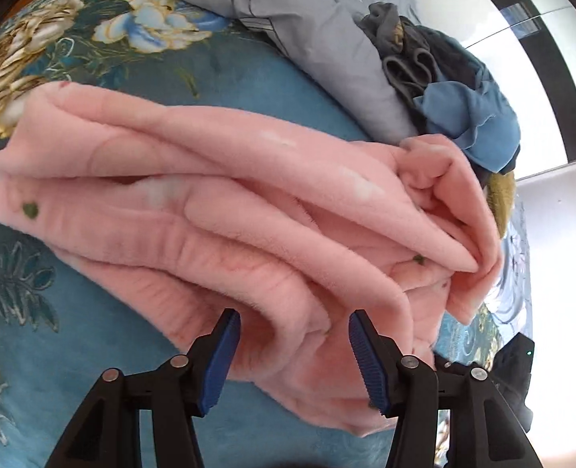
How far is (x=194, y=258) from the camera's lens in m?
0.105

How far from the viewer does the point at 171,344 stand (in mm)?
139

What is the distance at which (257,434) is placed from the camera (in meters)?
0.150

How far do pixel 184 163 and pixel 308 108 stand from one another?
19.8 cm

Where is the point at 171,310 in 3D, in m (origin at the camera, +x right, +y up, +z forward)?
(-0.059, -0.038, 0.113)

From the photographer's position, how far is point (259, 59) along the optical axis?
0.233 meters

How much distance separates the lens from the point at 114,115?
92mm

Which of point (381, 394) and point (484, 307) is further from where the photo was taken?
point (484, 307)

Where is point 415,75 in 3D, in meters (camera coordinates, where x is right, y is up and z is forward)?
(0.189, 0.240, 0.282)

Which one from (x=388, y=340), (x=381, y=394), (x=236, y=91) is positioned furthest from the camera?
(x=236, y=91)

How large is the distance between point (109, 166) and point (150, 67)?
6.03 inches

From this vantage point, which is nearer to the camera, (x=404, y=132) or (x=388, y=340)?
(x=388, y=340)

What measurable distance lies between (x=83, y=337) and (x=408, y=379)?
177 mm

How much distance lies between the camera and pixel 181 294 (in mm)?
117

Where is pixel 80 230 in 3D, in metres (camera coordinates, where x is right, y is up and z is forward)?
(-0.105, 0.003, 0.095)

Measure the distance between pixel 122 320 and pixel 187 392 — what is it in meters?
0.100

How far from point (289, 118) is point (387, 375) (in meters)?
0.237

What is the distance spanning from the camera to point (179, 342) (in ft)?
0.369

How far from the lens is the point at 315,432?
0.173m

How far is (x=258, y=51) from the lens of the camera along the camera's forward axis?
0.772ft

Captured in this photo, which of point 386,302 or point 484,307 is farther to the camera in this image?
point 484,307

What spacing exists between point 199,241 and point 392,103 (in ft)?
0.915

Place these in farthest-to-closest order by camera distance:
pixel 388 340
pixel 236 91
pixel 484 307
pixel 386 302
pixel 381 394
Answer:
pixel 484 307
pixel 236 91
pixel 386 302
pixel 388 340
pixel 381 394
